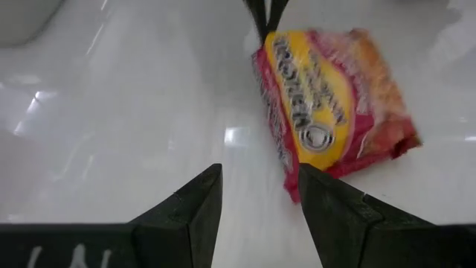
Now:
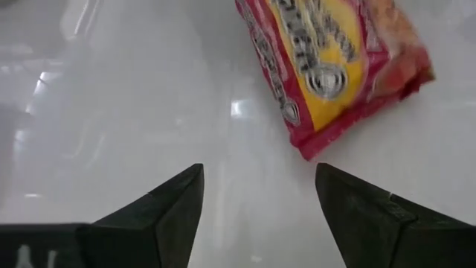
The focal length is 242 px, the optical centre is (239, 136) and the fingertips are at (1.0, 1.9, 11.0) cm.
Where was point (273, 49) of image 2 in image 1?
[276, 107]
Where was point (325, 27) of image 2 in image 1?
[321, 93]
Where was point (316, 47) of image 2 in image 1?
[311, 108]
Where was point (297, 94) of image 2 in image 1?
[291, 146]
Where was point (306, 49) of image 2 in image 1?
[302, 110]
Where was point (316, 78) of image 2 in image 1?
[308, 134]
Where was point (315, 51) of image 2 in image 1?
[310, 112]
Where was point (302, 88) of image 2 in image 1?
[295, 142]
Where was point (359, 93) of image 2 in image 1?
[347, 151]
